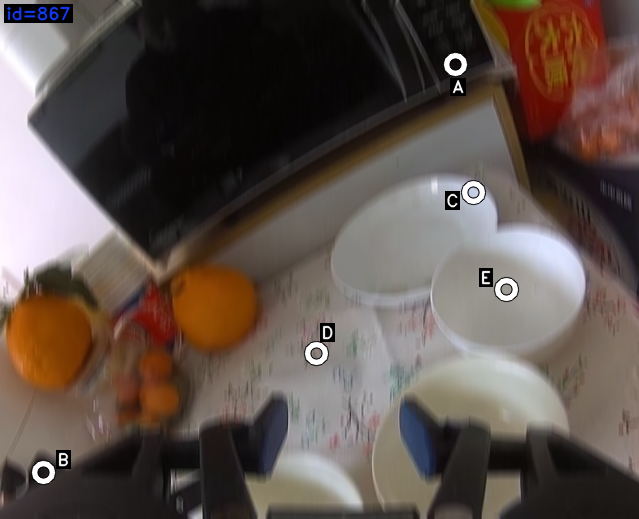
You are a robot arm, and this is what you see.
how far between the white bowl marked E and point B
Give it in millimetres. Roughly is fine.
533

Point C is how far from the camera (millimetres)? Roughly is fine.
363

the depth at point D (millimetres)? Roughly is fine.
350

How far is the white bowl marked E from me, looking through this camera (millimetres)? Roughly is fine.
282

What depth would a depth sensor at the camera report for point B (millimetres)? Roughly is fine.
308

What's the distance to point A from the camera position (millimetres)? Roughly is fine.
334

